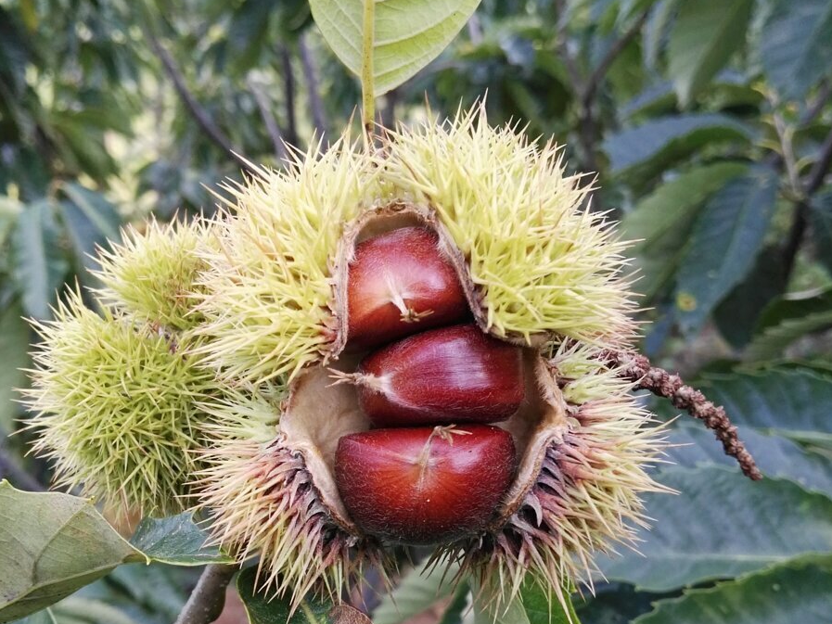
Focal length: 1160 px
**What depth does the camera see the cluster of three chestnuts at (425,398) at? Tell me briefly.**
About 0.184 meters.

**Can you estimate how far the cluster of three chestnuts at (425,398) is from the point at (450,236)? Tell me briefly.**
Close to 0.026 meters.

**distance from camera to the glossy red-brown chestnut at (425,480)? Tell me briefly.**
Estimated at 0.178 meters.

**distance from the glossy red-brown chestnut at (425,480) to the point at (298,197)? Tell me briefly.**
Roughly 0.052 meters.

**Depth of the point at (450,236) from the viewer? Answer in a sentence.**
The depth is 0.184 meters.

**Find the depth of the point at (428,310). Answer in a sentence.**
I'd say 0.183 meters.

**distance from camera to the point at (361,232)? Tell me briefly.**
0.191 meters.

